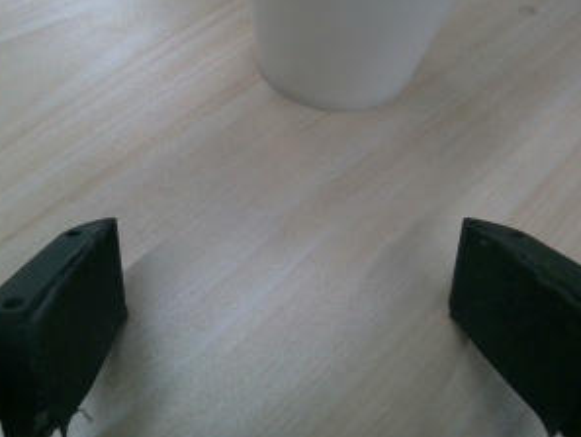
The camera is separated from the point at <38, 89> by 0.133 m.
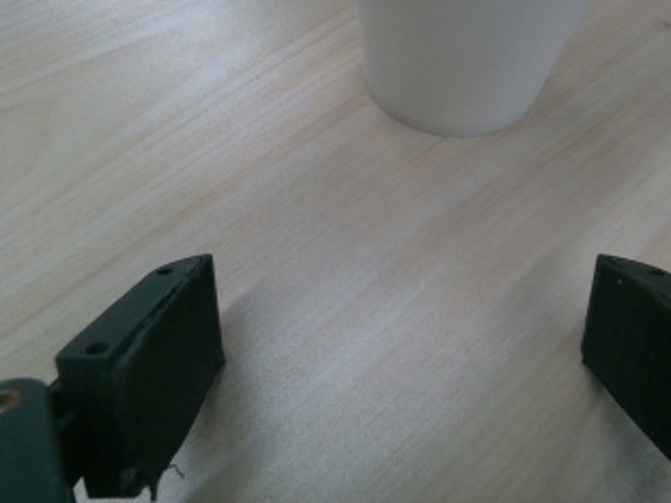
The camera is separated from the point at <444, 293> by 0.110 m.
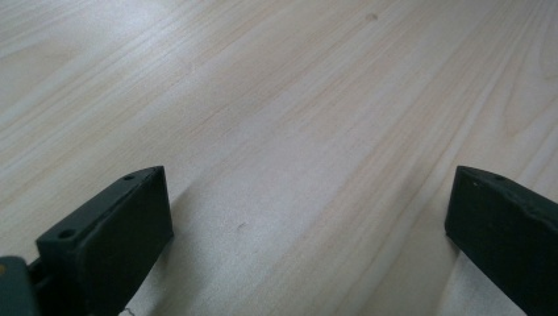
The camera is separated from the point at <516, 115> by 0.118 m.
